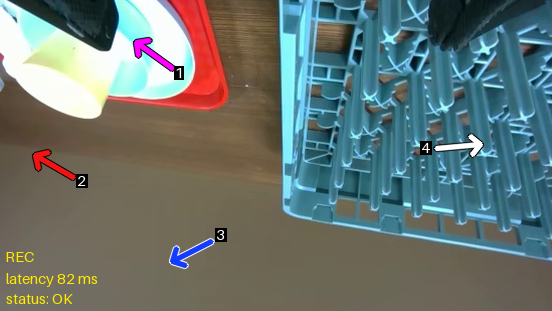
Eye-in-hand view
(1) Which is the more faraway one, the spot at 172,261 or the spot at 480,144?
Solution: The spot at 172,261.
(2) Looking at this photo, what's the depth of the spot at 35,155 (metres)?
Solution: ~0.688 m.
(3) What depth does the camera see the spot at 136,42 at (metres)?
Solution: ~0.297 m.
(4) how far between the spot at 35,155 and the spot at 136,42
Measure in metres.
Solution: ~0.559 m.
